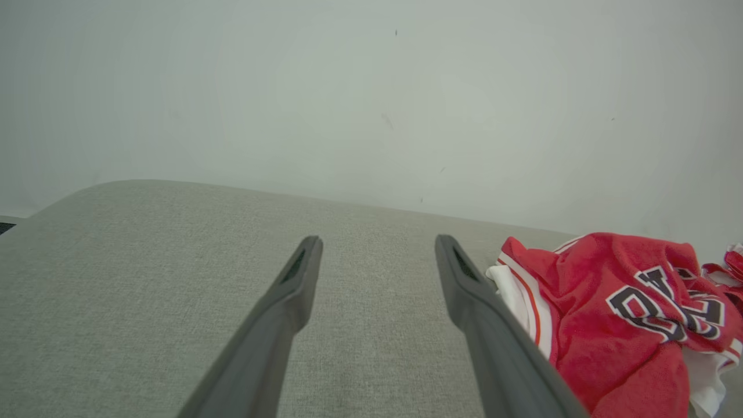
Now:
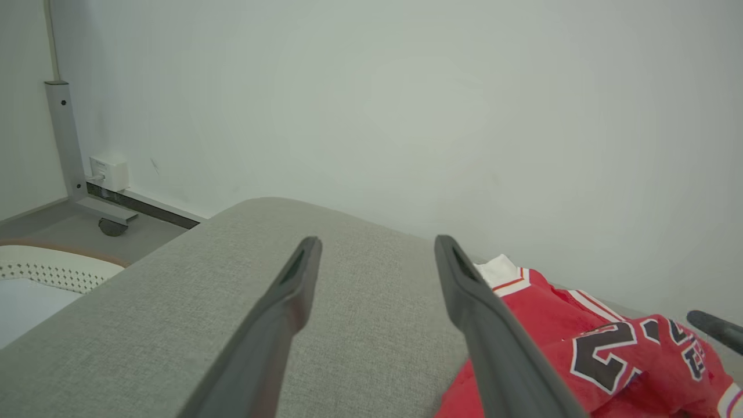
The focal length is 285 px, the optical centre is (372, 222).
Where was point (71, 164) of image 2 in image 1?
out of view
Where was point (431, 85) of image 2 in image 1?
[298, 18]
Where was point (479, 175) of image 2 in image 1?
[373, 120]
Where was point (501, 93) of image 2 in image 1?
[377, 21]
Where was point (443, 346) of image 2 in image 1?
[309, 320]
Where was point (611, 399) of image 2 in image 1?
hidden
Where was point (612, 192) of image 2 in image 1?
[503, 119]
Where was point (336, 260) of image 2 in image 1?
[180, 245]
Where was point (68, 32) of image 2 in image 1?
out of view
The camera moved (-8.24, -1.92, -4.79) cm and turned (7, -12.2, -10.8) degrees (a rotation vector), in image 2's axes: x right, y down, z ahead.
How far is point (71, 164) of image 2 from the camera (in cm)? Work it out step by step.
Match in image 1: out of view, so can't triangulate
Depth by eye: about 70.1 cm
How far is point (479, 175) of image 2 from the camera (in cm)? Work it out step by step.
Match in image 1: (373, 120)
Lens distortion: small
Corrected for the turn = (373, 120) rotated by (-7, 12.2, 10.8) degrees = (449, 163)
Shift in x = 449 - 479 = -30 px
Pixels from centre = 449 - 372 = 77 px
Depth = (focal length * move right - pixels from centre * move ahead) / shift = (285 * (-8.24) - 77 * (-4.79)) / (-30) = (-2348.4 - (-368.83)) / (-30) = -1979.57 / (-30) = 66.0 cm
